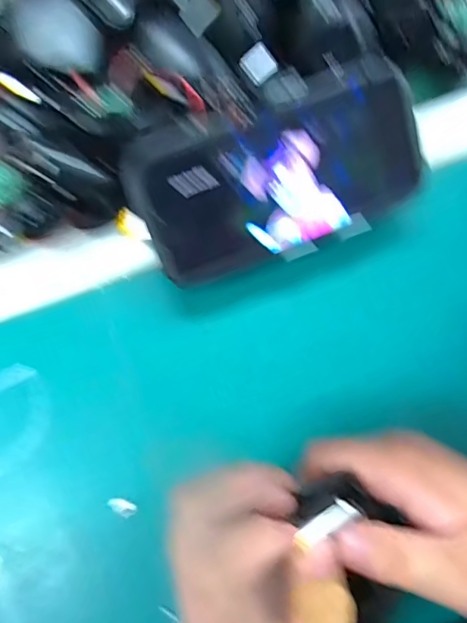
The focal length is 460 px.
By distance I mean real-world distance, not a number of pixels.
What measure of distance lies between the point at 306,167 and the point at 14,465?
249 millimetres

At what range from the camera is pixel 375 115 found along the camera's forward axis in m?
0.276

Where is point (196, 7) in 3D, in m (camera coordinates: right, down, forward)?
(-0.026, -0.214, 0.325)

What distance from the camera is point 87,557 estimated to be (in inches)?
10.46

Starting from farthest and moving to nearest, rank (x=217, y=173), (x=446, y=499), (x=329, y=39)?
(x=329, y=39), (x=217, y=173), (x=446, y=499)

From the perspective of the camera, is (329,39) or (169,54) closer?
(169,54)

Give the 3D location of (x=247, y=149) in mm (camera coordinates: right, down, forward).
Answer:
(8, -93, 267)

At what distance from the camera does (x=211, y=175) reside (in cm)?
26.8

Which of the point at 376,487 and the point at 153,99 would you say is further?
the point at 153,99

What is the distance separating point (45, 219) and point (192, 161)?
4.27 inches

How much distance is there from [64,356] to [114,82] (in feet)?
0.571

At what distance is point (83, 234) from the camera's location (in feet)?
0.996

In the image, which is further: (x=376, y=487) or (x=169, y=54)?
(x=169, y=54)

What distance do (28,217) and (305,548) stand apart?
0.254m

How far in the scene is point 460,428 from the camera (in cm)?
30.2

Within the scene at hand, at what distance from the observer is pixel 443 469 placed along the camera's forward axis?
19.8 cm

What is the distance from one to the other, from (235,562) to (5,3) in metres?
0.343

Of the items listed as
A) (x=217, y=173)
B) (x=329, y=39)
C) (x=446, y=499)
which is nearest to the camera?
(x=446, y=499)

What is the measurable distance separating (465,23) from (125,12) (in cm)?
23.4

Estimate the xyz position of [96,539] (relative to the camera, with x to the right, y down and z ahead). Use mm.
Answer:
(-79, 132, 268)

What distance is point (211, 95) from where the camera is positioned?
27.2 centimetres

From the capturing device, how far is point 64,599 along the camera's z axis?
26.0 centimetres

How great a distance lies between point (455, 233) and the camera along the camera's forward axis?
32.2 cm
